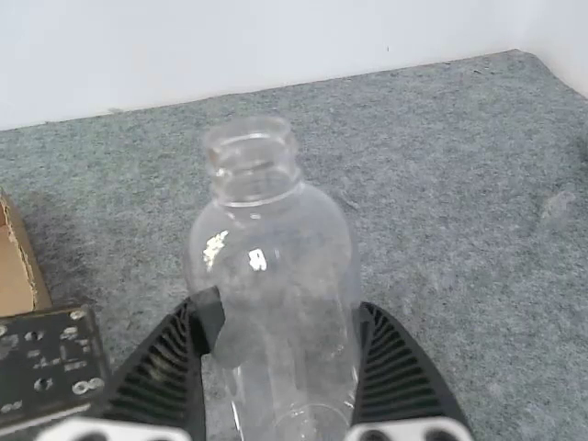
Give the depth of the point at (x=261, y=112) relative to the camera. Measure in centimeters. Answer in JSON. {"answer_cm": 47.3}
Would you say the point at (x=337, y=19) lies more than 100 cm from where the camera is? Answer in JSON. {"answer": false}
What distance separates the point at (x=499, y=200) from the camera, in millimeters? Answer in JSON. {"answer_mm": 370}
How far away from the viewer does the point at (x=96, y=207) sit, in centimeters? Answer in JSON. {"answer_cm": 36.3}
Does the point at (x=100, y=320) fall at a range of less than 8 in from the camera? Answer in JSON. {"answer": false}
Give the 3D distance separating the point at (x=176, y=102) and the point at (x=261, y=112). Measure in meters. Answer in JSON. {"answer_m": 0.103}
